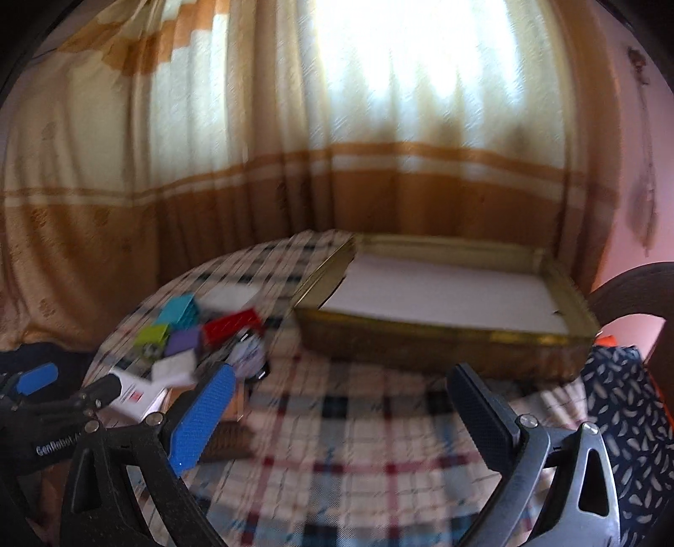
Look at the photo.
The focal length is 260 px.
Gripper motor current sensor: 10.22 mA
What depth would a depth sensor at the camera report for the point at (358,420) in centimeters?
The z-distance from the camera to the point at (358,420) is 17.4 cm.

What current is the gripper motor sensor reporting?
The gripper motor sensor reports a current of 10.22 mA.

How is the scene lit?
Bright daylight glows through from behind, leaving the rest of the room rather dim.

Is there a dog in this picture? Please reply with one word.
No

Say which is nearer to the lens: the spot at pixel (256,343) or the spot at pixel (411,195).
Of the spot at pixel (256,343) and the spot at pixel (411,195), the one in front from the camera's view is the spot at pixel (256,343).

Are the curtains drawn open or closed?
Drawn closed

